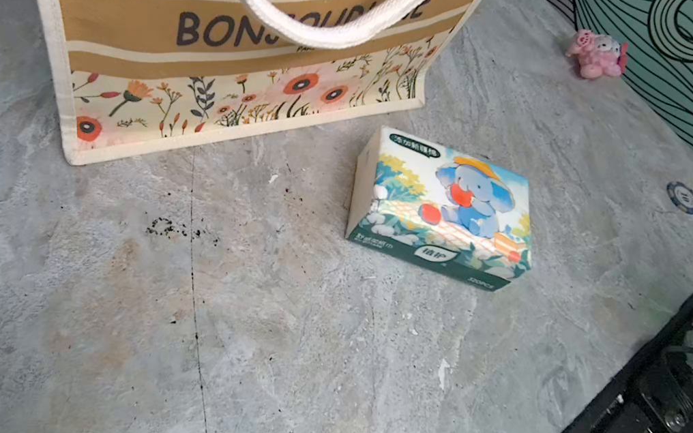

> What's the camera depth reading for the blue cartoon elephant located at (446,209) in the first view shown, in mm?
387 millimeters.
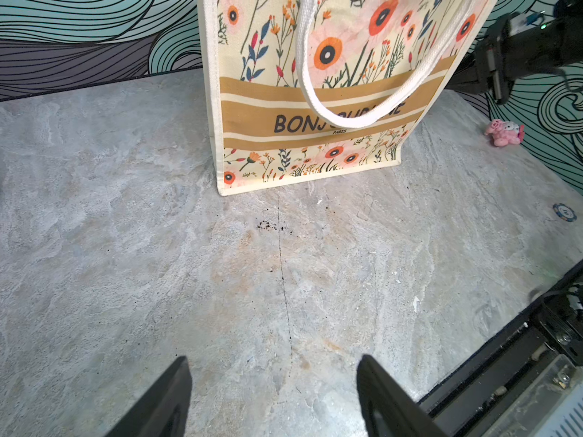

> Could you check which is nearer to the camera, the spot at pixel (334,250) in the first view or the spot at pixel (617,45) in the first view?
The spot at pixel (334,250) in the first view.
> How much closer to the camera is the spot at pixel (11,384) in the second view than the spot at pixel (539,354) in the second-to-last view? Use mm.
193 millimeters.
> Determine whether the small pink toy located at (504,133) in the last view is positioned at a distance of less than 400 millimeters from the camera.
No.
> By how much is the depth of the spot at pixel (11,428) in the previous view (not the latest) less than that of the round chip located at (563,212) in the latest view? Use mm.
266 millimeters.
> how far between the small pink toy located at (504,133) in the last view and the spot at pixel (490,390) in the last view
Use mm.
507 millimeters.
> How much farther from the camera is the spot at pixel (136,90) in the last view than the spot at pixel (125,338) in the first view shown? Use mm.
193 millimeters.
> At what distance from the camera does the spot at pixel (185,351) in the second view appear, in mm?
288 millimeters.
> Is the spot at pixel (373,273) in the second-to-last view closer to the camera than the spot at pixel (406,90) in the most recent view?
No.
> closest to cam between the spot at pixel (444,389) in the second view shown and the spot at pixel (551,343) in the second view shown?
The spot at pixel (444,389) in the second view shown.
